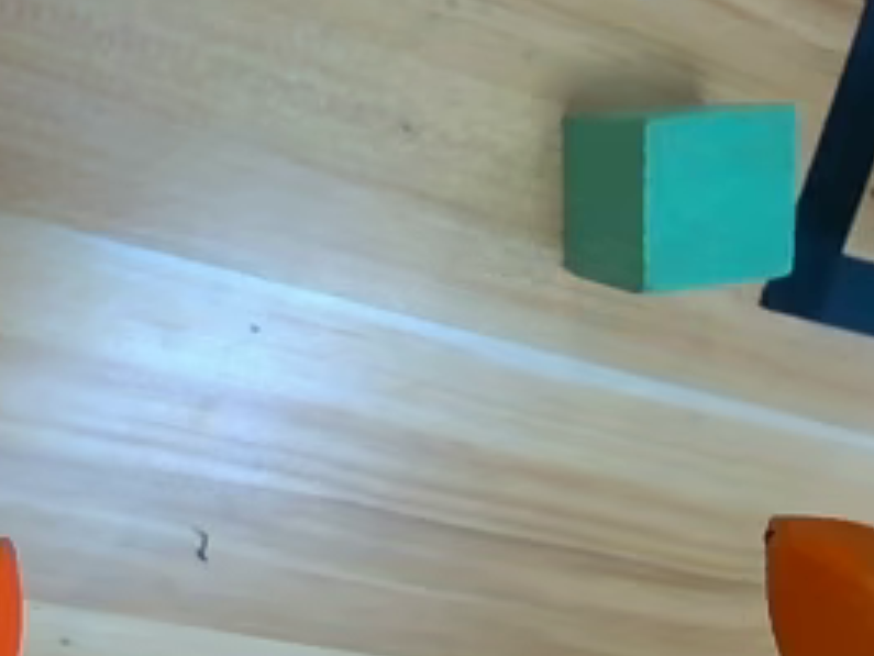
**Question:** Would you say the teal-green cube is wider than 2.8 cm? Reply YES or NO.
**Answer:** YES

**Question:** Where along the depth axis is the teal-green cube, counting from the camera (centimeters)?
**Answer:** 29.5 cm

